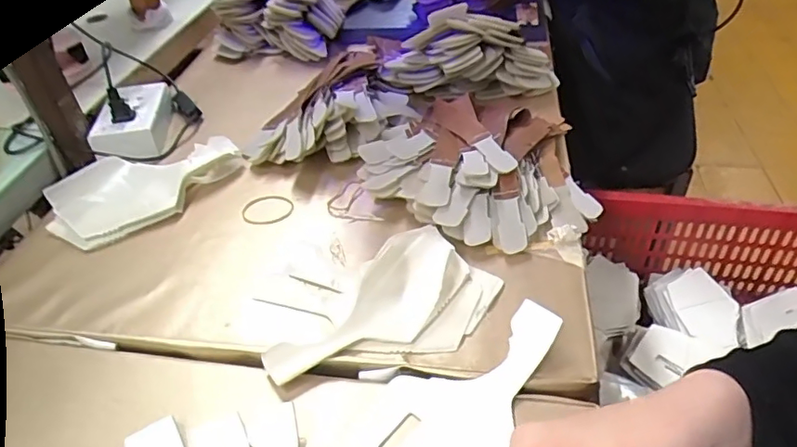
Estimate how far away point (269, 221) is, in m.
0.563
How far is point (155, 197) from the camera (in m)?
0.554
